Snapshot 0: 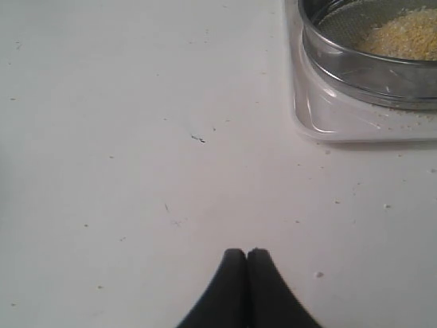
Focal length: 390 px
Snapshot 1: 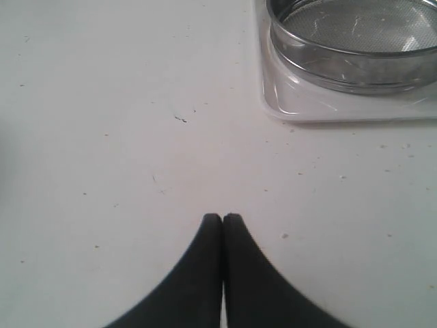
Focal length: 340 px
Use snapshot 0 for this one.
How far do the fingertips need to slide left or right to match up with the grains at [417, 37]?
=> 15.1 centimetres right
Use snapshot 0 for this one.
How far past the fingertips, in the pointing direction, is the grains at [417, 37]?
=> ~26.1 centimetres
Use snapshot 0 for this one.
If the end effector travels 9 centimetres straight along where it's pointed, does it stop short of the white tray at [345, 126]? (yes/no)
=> yes
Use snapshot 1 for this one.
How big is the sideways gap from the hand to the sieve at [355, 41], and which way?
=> 15.2 centimetres right
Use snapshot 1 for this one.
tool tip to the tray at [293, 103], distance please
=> ~22.5 centimetres
